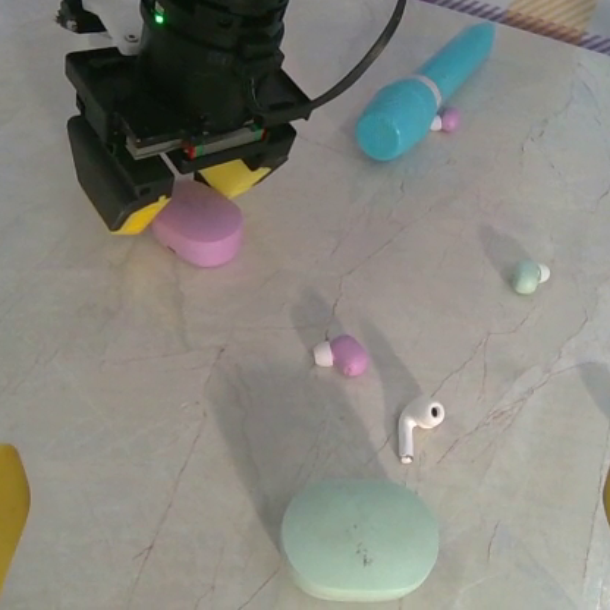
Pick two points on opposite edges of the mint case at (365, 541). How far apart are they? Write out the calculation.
True span ≈ 5.9 cm
Opposite edges: (280, 541), (439, 541)
Span in the image = 439 - 280 = 159 px
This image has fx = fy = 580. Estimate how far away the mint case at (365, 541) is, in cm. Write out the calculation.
Depth = focal length × true span / span in the image = 580 × 5.9 / 159 = 21.5 cm
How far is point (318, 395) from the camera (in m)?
0.279
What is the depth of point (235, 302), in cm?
31.3
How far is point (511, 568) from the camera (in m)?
0.232
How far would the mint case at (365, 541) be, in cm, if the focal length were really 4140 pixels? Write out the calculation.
Depth = focal length × true span / span in the image = 4140 × 5.9 / 159 = 153.6 cm
